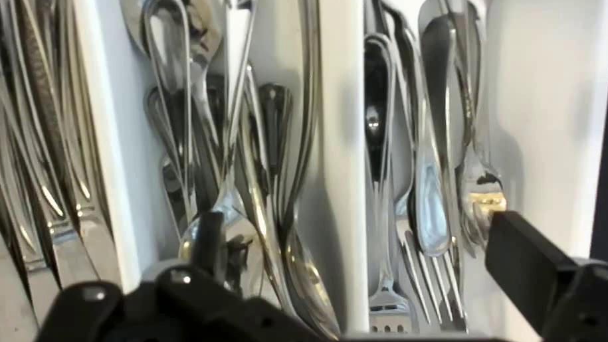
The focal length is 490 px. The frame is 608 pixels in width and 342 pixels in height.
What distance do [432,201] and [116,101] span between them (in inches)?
5.82

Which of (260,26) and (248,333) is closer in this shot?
(248,333)

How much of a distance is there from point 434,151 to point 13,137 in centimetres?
18.2

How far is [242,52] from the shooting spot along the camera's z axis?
199 mm

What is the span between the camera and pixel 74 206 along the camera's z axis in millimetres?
197

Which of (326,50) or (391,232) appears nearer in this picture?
(326,50)

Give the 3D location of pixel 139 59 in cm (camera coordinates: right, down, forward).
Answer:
(-6.9, -4.7, 20.1)

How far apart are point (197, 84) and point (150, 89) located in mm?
22

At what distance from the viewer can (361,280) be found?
0.206 metres

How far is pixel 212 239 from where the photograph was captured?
0.133m

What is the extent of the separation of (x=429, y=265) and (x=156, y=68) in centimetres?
15.7

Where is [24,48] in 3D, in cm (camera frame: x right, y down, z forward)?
(-10.7, -4.7, 18.2)

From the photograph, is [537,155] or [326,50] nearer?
[326,50]

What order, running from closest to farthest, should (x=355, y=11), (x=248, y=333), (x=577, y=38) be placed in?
(x=248, y=333), (x=355, y=11), (x=577, y=38)

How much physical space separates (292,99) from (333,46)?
0.029 meters

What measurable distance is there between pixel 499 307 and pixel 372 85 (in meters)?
0.136

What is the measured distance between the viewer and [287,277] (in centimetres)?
22.0

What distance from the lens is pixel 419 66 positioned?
0.713ft

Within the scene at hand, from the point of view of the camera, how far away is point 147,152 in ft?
0.670

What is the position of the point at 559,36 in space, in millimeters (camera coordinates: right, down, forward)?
(107, -56, 216)

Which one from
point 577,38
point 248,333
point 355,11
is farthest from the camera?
point 577,38

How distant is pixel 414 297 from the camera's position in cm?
24.7

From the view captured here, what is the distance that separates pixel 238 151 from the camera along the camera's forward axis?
21.0 cm
